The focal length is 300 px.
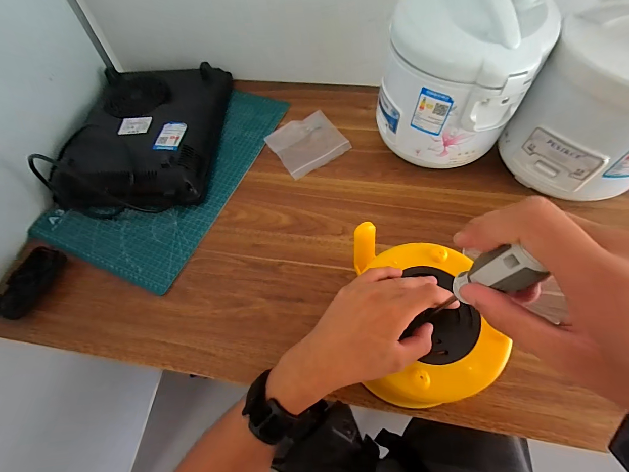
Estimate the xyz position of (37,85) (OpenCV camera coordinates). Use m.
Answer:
(-0.485, -0.262, 0.524)

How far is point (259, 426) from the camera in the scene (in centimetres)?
25.6

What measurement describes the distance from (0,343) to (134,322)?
369 mm

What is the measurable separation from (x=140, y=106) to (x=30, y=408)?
0.75 m

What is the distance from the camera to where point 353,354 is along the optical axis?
243 millimetres

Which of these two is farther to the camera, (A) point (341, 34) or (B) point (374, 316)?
(A) point (341, 34)

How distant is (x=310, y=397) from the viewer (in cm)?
24.7

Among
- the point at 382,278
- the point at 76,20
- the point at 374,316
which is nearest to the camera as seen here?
the point at 374,316

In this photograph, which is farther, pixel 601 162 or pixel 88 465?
pixel 88 465

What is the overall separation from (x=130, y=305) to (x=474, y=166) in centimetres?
59.8

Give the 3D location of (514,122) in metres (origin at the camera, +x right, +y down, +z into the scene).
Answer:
(0.311, -0.177, 0.465)

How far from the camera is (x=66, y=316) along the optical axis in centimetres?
44.5

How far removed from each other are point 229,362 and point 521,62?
51.1cm

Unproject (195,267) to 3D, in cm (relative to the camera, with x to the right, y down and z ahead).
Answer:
(-18.8, 5.0, 47.2)

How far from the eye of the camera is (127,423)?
996 mm

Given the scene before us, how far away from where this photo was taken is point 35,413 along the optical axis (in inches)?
28.54

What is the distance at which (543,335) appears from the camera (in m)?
0.15

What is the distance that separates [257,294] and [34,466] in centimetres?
83.8

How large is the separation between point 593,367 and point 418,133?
38.5 centimetres

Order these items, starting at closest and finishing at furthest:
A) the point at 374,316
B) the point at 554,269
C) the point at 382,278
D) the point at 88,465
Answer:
the point at 554,269
the point at 374,316
the point at 382,278
the point at 88,465

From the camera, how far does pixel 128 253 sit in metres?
0.49

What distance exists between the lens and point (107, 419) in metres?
0.94
